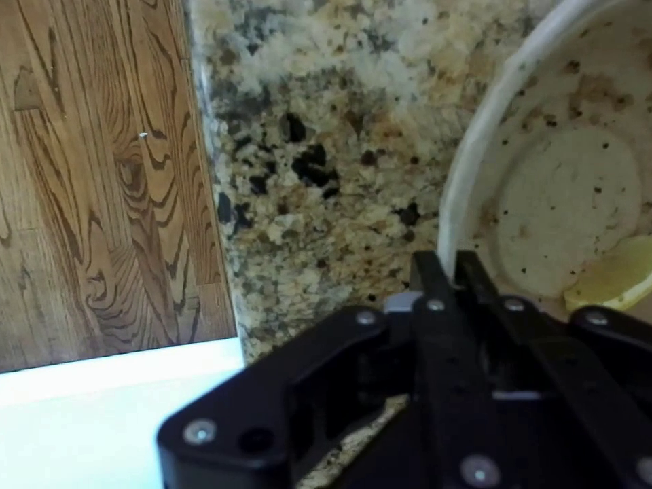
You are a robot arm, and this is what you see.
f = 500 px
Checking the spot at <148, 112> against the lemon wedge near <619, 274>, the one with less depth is the lemon wedge near <619, 274>.
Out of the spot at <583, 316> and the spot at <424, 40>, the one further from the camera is the spot at <424, 40>.
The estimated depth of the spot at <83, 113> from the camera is one hundred eight centimetres.
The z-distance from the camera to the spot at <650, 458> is seven centimetres.
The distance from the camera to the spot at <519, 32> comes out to twenty-two centimetres.
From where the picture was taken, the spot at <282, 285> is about twenty-four centimetres away.
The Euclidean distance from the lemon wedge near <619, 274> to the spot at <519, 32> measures twelve centimetres.
